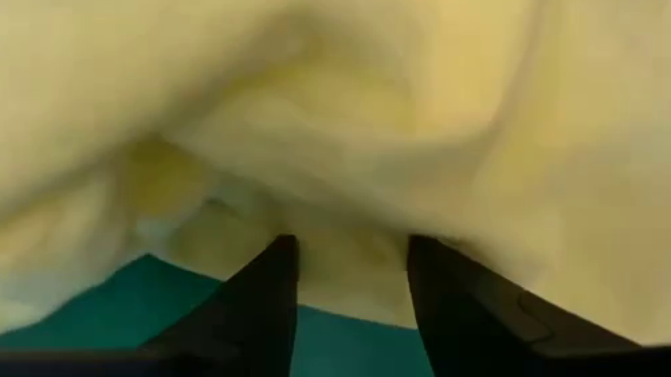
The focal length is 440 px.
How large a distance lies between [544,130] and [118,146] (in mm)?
98

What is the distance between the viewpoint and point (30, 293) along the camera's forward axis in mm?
85

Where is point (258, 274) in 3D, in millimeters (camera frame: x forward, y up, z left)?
(81, -16, 15)

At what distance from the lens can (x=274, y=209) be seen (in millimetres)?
102

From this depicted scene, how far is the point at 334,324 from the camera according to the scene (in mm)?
112

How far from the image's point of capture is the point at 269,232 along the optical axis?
0.344 ft

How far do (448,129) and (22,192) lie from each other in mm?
86

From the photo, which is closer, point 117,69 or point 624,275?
point 117,69

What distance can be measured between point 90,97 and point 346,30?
5.1 cm

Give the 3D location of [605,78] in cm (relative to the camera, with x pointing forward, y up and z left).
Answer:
(11.4, 2.8, -6.8)

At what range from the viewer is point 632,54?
11.5 centimetres

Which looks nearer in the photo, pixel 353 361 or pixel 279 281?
pixel 279 281

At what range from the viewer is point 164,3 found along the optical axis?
0.078 meters

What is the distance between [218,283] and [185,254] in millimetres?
11

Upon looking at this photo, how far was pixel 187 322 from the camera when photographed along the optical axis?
6.3 centimetres

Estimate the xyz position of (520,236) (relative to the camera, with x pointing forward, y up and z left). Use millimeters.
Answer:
(111, -12, -46)

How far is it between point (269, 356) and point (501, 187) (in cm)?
6.8

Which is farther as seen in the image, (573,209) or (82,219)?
(573,209)

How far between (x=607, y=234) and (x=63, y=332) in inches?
5.60

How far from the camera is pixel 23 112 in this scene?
0.245ft

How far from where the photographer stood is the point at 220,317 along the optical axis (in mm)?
65
